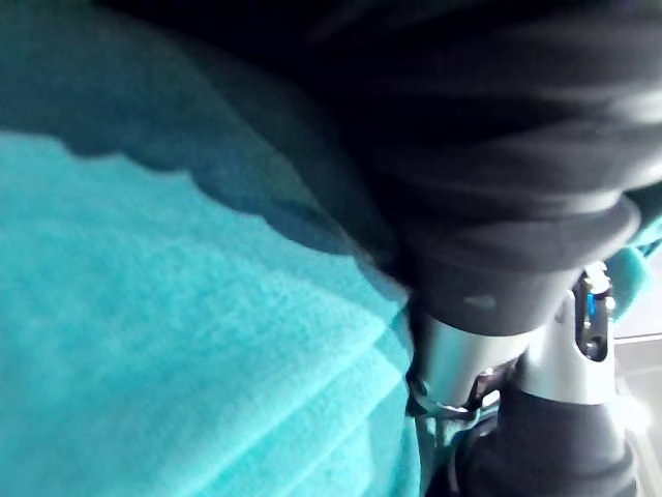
For pixel [489, 376] versus pixel [567, 163], the deeper object is pixel [489, 376].
Depth comparison of pixel [50, 349] and pixel [231, 129]: the farther is pixel [231, 129].
The actual distance between pixel [231, 129] and pixel [489, 376] is close to thirteen centimetres.
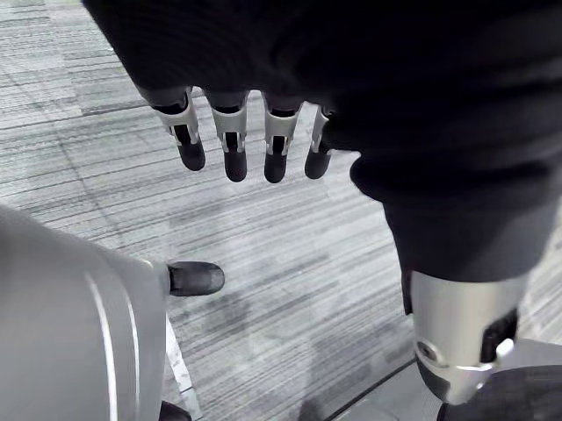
The actual distance between pixel [201, 257] and pixel [226, 264] is close to five centimetres.
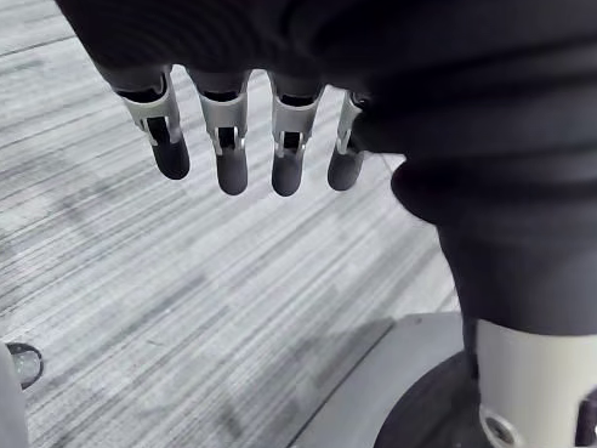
The actual distance between pixel [61, 183] and pixel [85, 41] is close to fifty-three centimetres.
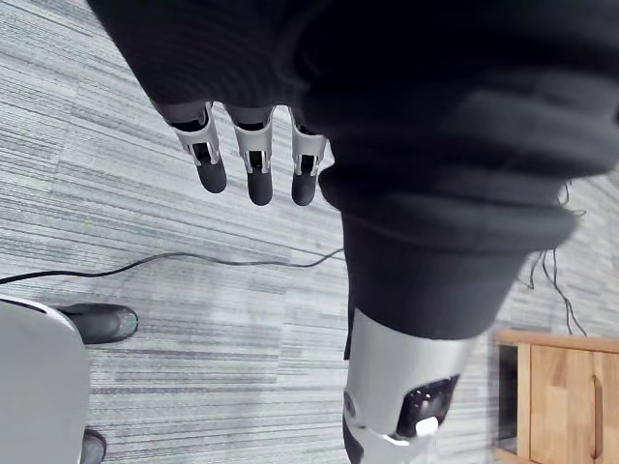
The actual distance between pixel [427, 307] and pixel [504, 445] is close to one hundred twenty-nine centimetres.
